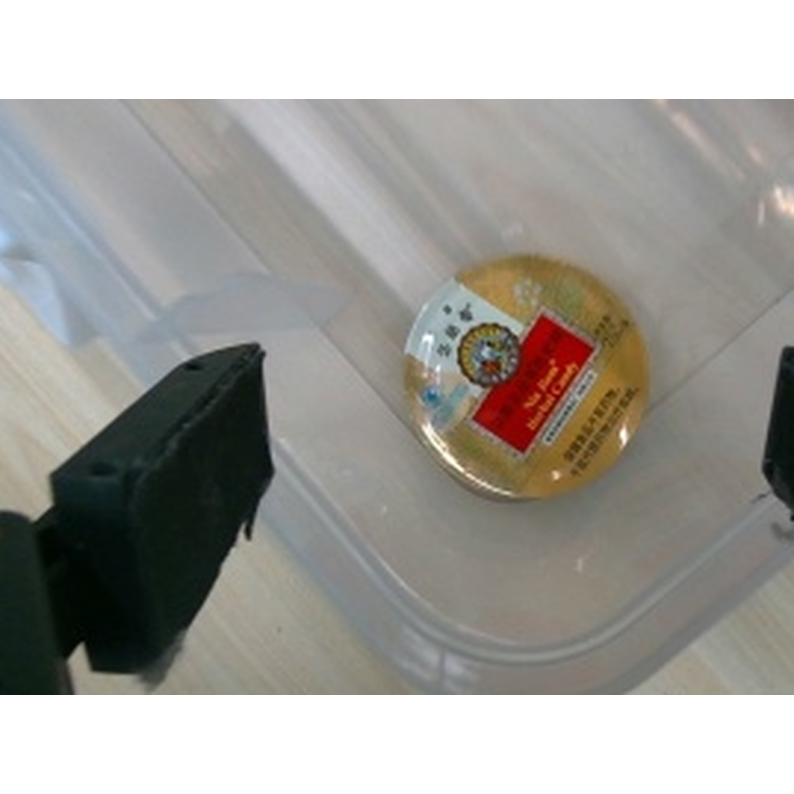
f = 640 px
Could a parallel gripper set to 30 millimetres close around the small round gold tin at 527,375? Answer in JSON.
{"result": false}

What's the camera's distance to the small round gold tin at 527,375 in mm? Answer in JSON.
{"result_mm": 179}

